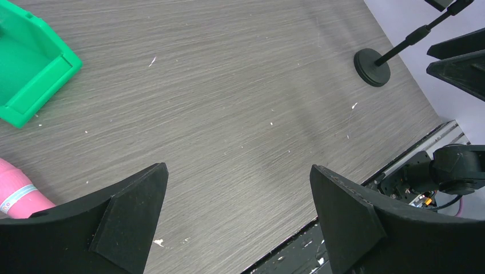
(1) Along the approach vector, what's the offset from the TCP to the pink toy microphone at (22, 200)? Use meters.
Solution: 0.041 meters.
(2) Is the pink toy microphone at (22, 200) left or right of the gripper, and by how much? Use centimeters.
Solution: 24.2 centimeters left.
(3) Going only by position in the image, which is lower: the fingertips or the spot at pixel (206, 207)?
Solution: The spot at pixel (206, 207).
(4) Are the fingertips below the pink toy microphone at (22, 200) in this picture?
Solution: No.
